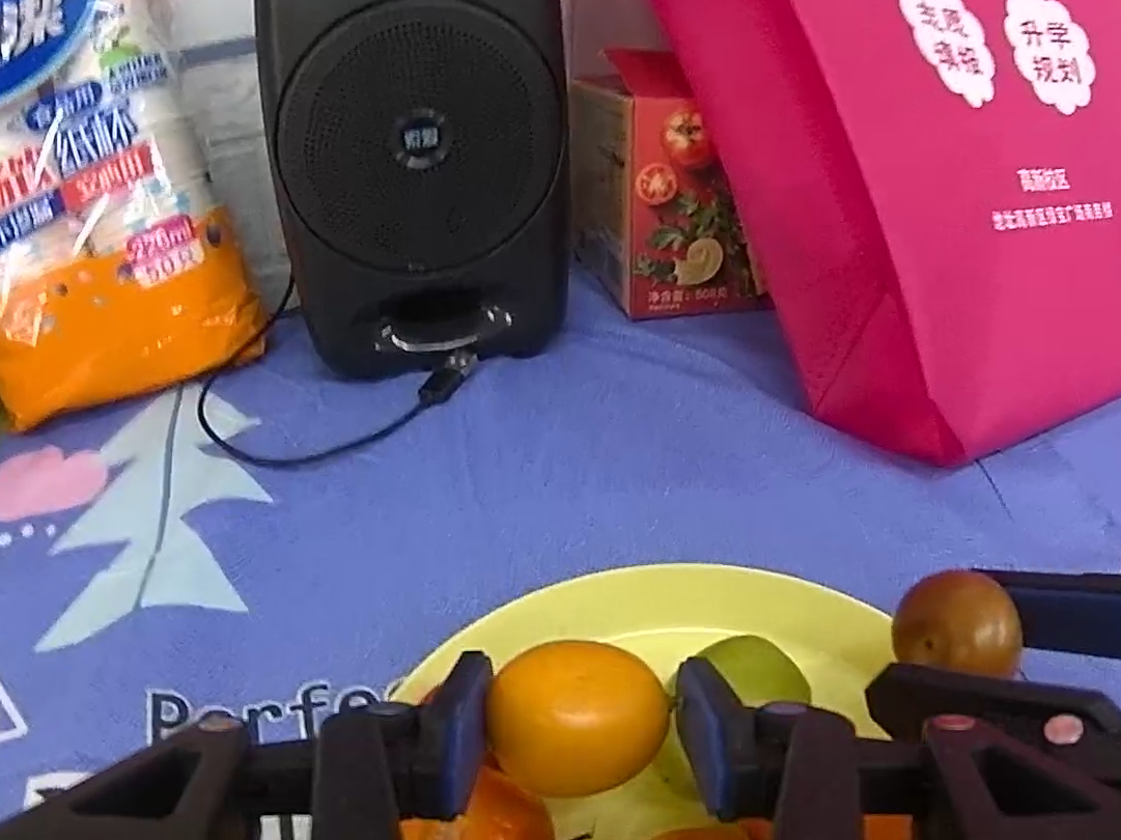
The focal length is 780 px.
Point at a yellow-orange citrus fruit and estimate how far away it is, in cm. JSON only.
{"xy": [578, 715], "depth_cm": 13.0}
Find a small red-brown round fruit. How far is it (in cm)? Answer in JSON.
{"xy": [958, 636], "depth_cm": 14.5}
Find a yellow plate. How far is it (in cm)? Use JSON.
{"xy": [659, 595], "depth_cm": 23.3}
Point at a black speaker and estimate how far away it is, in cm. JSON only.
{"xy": [414, 111], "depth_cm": 28.0}
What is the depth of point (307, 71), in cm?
26.0
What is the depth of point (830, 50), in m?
0.248
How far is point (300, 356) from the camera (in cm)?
36.5
